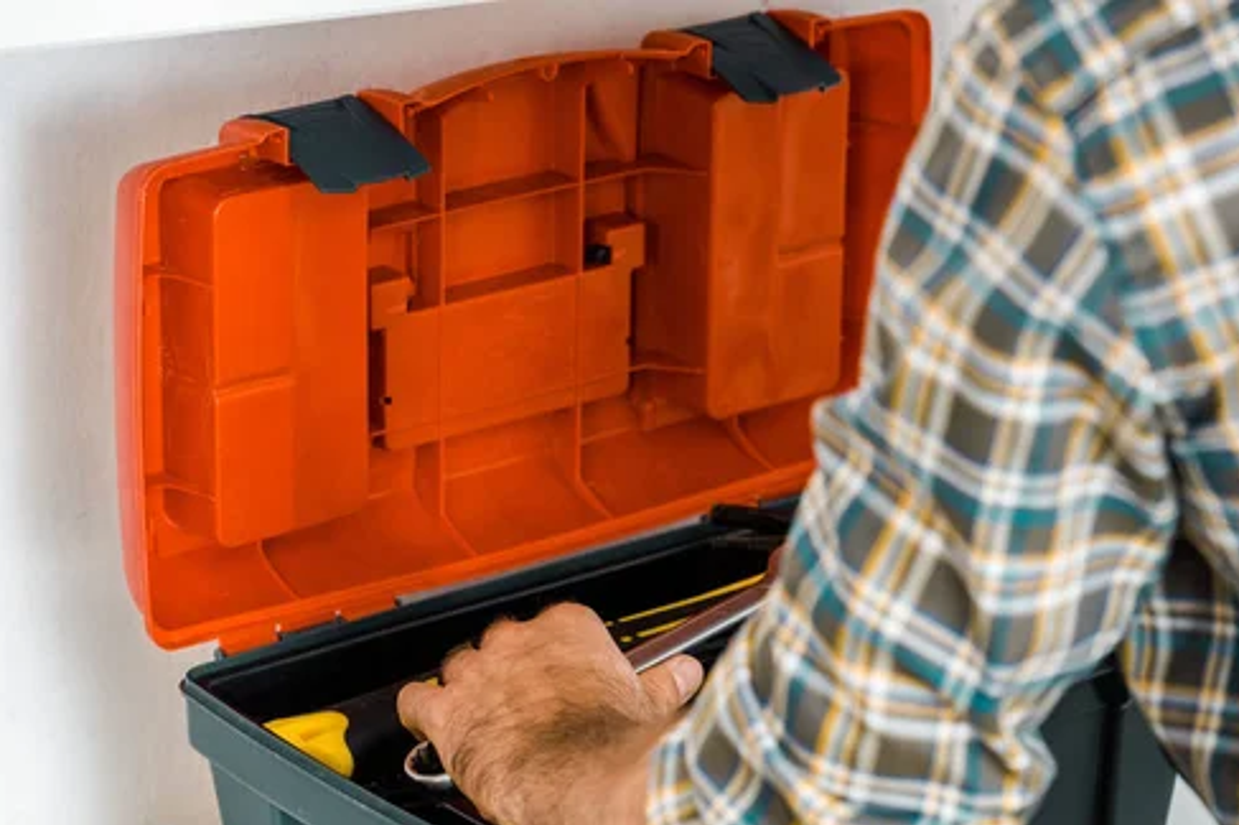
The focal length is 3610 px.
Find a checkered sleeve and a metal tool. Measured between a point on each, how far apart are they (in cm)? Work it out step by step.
Checkered sleeve: at (932, 561), depth ≈ 136.6 cm
Metal tool: at (637, 658), depth ≈ 204.2 cm
Offset across the image ≈ 13.9 cm
Depth offset = 204.2 - 136.6 = 67.6 cm
Straight-line distance = √(offset across the image² + depth offset²) = √(13.9² + 67.6²) = 69.0 cm
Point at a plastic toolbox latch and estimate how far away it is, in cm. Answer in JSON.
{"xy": [347, 146], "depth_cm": 194.8}
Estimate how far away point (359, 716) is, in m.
2.00
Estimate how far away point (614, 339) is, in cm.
217.3
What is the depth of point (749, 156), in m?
2.14
